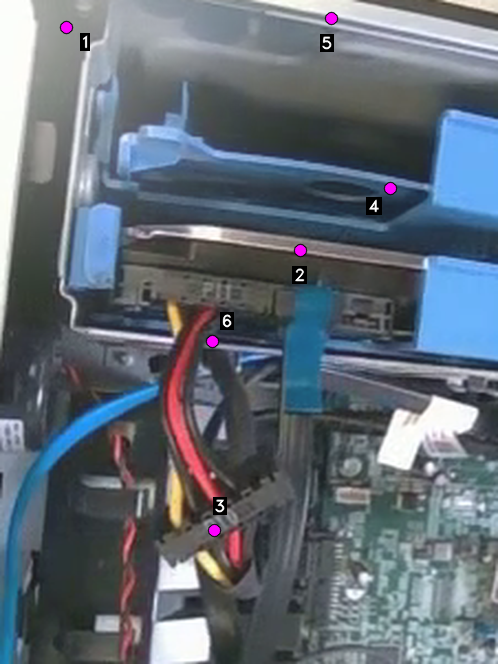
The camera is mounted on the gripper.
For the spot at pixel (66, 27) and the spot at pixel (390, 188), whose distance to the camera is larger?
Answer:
the spot at pixel (390, 188)
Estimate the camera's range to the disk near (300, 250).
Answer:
0.193 m
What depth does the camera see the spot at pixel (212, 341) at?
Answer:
0.197 m
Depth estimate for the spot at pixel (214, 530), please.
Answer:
0.147 m
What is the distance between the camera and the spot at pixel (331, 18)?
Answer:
0.180 m
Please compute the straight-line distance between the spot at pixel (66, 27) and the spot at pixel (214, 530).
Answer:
0.105 m
